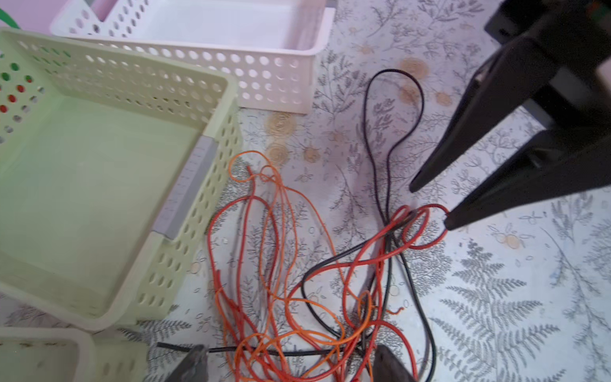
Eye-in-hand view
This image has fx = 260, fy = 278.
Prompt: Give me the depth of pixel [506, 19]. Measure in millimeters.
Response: 149

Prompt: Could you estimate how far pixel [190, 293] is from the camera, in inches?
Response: 9.4

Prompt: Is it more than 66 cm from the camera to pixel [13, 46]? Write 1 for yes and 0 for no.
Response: 0

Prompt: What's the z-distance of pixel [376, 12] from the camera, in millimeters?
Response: 404

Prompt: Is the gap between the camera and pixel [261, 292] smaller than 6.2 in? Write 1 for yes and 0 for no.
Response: 0

